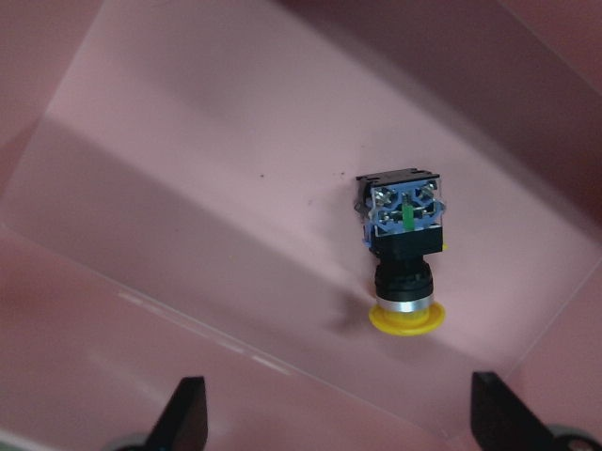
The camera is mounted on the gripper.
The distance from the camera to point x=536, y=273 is 257mm.
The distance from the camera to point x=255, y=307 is 236mm.
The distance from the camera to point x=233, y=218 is 221mm.
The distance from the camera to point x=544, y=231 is 249mm.
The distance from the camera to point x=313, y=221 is 228mm.
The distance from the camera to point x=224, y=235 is 223mm.
